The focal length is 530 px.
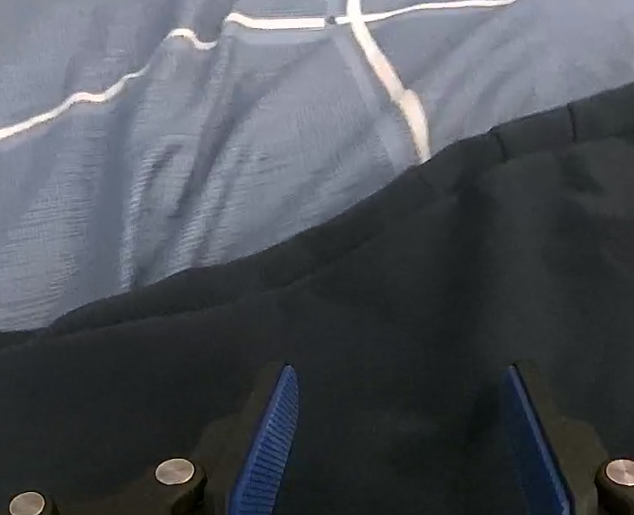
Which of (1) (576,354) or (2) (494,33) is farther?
(2) (494,33)

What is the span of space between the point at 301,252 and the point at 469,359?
0.201 ft

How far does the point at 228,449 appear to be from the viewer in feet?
0.282

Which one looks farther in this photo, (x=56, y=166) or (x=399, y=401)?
(x=56, y=166)

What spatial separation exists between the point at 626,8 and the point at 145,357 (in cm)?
33.6

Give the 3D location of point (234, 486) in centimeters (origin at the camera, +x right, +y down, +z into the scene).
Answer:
(-1.4, 3.6, 7.6)

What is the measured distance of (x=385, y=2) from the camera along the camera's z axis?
28.0 cm

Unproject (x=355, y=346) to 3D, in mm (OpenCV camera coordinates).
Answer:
(10, 24, 140)

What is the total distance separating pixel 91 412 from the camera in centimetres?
13.0

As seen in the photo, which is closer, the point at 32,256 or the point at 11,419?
the point at 11,419

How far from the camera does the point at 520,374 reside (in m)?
0.101

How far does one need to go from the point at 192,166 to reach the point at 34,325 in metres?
0.087

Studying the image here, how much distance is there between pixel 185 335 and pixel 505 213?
0.103 metres

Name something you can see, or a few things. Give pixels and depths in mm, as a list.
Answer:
- blue checked duvet (150, 3): 267 mm

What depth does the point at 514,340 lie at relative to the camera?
0.437ft

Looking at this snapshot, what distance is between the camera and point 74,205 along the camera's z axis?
7.68 inches

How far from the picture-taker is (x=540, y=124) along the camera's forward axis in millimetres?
185

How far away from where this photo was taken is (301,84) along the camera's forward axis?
234 millimetres
